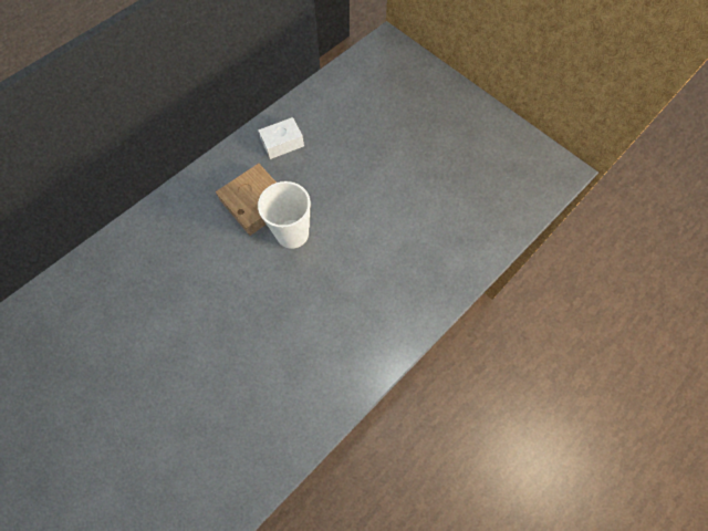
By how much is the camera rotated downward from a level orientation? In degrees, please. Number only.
68
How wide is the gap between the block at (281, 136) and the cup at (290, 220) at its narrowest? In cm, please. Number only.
13.4
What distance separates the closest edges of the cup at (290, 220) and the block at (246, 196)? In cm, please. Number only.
1.3
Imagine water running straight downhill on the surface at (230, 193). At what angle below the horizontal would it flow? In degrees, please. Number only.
0
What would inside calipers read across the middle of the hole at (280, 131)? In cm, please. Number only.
2.2
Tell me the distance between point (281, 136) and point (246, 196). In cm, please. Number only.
14.0
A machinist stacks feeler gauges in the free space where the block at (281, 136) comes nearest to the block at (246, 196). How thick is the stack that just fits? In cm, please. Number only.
3.3
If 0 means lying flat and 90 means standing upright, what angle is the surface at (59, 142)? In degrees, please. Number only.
90
